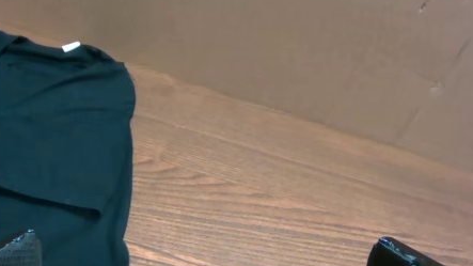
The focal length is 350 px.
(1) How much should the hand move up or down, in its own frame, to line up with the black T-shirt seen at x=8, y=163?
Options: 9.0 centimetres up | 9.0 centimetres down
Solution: 9.0 centimetres down
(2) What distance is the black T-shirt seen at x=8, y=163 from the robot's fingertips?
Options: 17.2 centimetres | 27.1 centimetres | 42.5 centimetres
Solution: 27.1 centimetres
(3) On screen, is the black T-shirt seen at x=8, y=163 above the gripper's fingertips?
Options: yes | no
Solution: yes
